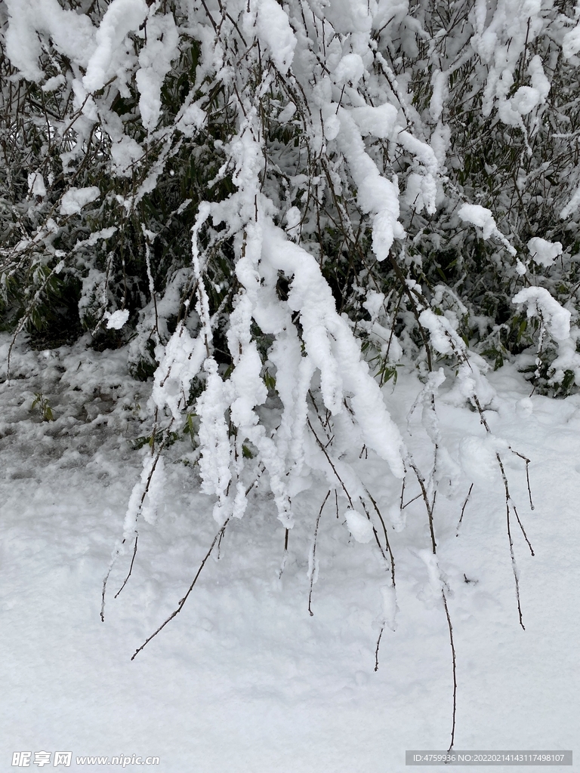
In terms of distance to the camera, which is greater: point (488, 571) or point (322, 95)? Point (488, 571).
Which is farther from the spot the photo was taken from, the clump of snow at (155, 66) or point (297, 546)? Point (297, 546).
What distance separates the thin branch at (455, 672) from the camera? ~1.15 m.
